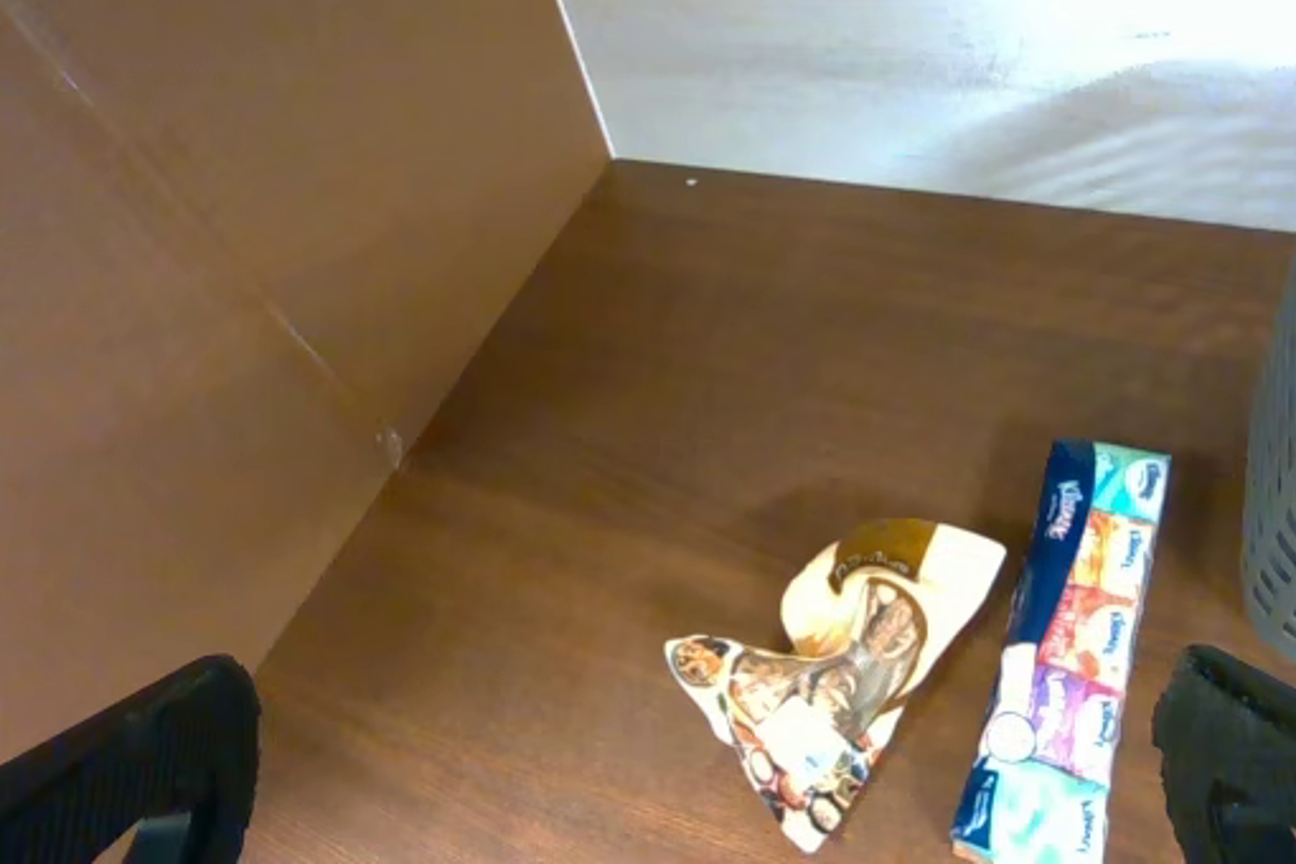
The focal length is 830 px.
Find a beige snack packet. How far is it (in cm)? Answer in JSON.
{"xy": [883, 598], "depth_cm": 51.8}
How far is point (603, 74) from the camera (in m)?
0.846
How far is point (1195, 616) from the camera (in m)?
0.522
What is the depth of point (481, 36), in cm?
70.7
